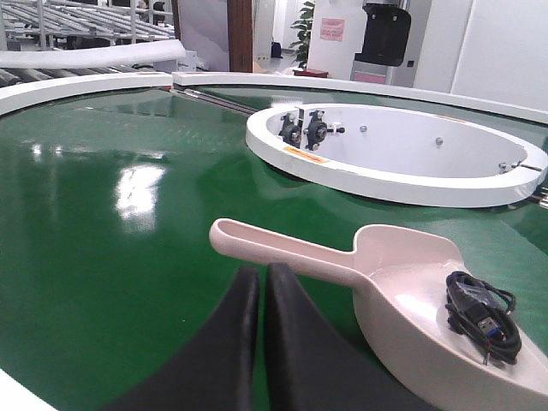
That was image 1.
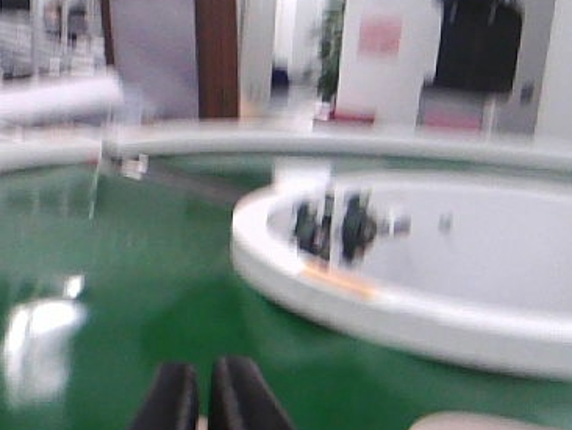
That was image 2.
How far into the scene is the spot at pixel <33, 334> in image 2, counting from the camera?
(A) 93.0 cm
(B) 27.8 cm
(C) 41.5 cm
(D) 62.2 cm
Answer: D
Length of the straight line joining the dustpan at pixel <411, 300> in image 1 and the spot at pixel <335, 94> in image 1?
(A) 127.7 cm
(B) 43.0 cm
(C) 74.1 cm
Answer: A
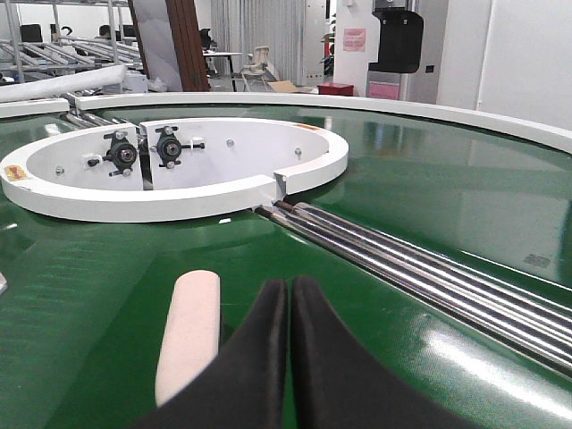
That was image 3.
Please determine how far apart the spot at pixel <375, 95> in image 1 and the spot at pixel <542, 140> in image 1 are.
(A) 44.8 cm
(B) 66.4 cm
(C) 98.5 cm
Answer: B
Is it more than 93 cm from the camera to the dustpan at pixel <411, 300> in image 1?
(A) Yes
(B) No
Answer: B
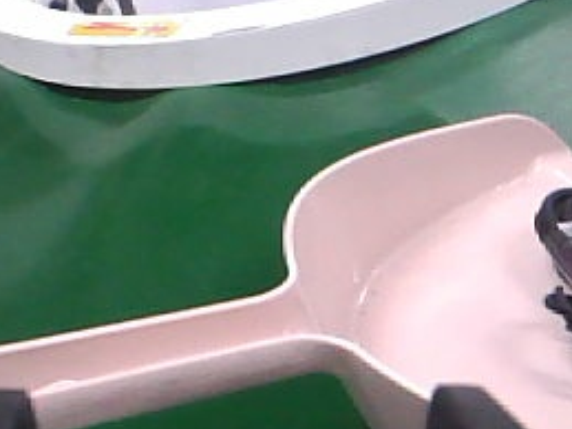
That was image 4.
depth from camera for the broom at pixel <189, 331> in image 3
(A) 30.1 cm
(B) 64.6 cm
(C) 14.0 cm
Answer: A
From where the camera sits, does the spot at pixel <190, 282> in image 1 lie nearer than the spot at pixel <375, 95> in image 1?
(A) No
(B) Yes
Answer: B
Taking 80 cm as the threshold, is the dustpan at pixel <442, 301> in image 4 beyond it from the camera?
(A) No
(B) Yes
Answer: A
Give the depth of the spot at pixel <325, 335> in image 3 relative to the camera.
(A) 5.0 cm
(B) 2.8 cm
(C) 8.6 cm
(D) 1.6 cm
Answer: C
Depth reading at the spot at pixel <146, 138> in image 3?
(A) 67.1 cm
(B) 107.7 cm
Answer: B
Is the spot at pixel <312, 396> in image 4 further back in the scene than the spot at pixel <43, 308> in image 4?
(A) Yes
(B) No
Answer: B
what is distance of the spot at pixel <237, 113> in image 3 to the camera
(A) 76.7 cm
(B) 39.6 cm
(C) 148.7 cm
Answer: C
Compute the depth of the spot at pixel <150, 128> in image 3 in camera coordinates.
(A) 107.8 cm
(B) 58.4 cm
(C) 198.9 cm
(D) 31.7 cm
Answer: A
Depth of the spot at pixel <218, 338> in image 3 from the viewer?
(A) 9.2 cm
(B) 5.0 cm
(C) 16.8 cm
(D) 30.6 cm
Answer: D
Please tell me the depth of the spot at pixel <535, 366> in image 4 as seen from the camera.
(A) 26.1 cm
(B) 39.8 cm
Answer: B
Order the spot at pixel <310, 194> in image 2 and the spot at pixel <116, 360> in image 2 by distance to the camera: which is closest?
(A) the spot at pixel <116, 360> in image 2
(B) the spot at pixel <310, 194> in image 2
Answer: A
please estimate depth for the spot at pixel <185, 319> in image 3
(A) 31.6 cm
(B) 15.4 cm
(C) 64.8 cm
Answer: A
